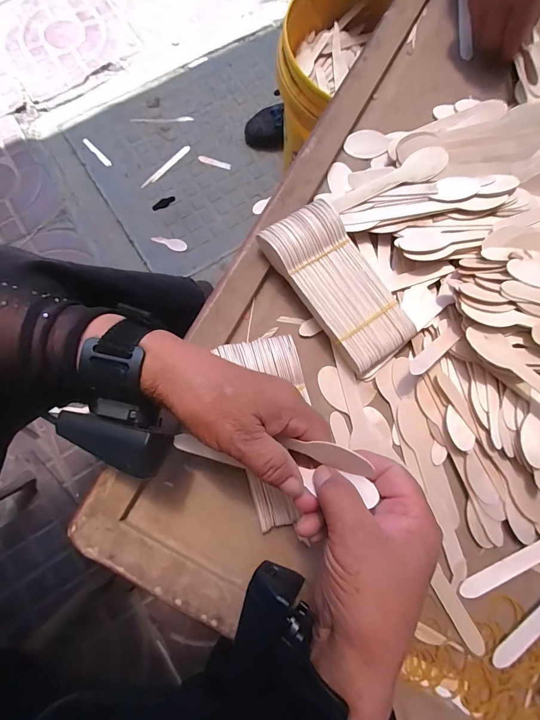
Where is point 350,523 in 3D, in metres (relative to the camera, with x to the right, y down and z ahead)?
(0.044, 0.089, 0.199)

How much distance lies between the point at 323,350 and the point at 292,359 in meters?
0.043

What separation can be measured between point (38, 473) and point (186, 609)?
0.555m

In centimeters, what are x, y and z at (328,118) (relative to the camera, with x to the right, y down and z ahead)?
(6.2, -25.7, 38.9)

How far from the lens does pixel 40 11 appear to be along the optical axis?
3.150ft

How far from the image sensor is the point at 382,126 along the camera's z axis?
409mm

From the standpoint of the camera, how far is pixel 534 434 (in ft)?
1.050

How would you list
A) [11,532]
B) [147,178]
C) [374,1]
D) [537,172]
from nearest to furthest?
[537,172], [374,1], [11,532], [147,178]

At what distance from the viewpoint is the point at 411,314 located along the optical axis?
354 mm

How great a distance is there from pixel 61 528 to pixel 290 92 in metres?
0.846

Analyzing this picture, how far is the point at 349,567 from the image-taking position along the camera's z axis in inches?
7.40

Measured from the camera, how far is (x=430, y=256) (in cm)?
34.8

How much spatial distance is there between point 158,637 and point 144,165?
1009mm

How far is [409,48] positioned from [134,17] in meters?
0.918

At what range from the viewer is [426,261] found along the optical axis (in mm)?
355

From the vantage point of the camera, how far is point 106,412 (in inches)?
9.02

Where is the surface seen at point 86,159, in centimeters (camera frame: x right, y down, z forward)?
(-44.8, -48.9, 89.3)

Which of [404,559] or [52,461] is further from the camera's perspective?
[52,461]

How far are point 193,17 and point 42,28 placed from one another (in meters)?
0.392

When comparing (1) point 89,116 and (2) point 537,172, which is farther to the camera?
(1) point 89,116

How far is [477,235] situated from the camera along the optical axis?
1.134 feet

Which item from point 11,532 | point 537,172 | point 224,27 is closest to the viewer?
point 537,172
